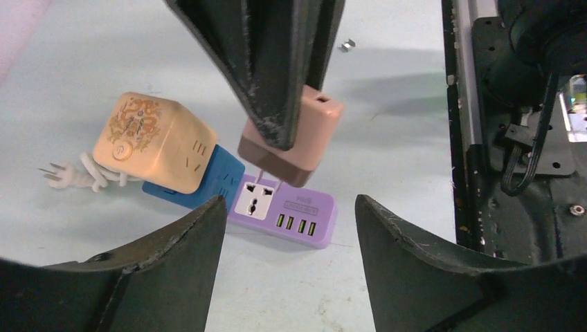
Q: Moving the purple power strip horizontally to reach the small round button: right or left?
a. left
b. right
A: a
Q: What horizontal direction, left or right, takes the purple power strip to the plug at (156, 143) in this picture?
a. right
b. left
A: b
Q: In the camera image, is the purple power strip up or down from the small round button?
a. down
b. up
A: a
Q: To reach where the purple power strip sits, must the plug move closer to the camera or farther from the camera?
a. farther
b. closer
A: a
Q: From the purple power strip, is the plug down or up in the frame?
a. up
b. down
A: a
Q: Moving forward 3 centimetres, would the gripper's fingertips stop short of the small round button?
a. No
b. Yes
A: b
